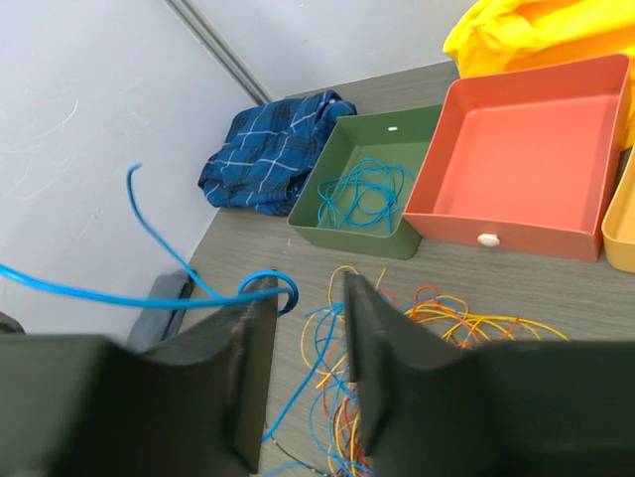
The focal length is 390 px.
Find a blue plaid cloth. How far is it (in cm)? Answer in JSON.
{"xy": [268, 156], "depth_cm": 71.1}
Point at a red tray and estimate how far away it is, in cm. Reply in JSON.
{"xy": [517, 176], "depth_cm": 44.3}
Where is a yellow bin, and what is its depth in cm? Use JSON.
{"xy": [618, 226], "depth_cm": 35.5}
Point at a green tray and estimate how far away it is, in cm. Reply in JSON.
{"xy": [393, 138], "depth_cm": 59.2}
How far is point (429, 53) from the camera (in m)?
0.641
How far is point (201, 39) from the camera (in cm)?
80.1
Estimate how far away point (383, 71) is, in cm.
71.6
